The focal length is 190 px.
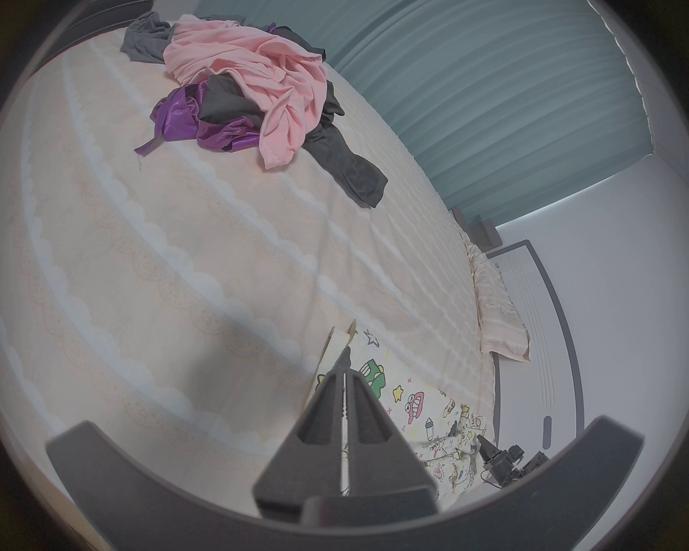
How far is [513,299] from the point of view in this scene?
917 mm

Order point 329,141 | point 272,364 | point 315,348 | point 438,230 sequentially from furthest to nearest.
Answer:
point 438,230, point 329,141, point 315,348, point 272,364

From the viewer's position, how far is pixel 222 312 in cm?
12.0

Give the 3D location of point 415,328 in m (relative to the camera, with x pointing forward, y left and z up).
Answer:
(0.292, -0.121, -0.087)

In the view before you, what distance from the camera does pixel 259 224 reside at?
0.538 ft

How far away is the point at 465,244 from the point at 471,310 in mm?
529

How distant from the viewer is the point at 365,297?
0.229m

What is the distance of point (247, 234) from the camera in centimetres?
15.2

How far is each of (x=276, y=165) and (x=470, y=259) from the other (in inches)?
42.19

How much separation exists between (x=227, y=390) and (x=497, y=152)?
1.722 meters

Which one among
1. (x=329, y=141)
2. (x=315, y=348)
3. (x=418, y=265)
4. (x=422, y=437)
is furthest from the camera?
(x=418, y=265)

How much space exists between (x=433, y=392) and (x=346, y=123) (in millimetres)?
625

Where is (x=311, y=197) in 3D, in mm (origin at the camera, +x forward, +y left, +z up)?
(223, 40, 99)

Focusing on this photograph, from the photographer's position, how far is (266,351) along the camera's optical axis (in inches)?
5.20

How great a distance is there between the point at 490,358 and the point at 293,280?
40.93 inches

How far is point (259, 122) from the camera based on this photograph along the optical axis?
16.5cm

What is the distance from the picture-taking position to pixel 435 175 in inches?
48.29

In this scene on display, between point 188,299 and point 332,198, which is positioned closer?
point 188,299

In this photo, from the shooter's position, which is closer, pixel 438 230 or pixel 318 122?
pixel 318 122

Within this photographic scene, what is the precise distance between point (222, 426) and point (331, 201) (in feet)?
0.878

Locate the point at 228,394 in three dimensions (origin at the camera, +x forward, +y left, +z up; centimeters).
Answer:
(10.2, 7.9, -8.2)

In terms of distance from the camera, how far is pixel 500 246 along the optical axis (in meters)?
1.222
